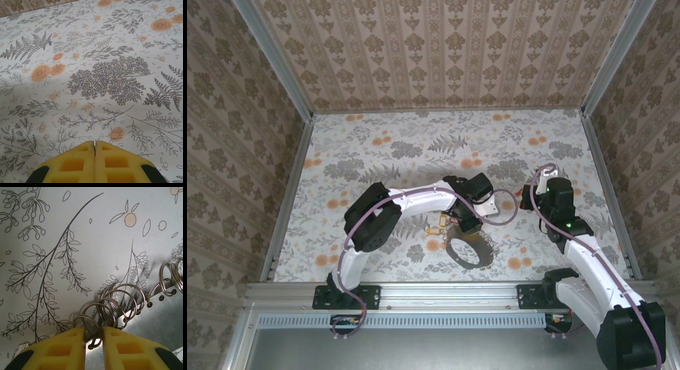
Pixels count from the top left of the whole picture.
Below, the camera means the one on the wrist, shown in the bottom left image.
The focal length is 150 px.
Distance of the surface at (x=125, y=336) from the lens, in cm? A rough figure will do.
~8 cm
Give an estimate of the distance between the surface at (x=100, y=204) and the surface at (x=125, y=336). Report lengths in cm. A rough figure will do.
~8 cm
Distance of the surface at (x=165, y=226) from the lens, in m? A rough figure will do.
~0.10 m
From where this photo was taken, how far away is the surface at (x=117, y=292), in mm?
~103 mm
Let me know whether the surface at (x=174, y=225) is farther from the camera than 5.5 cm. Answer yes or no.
yes
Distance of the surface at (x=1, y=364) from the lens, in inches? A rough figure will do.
~4 in
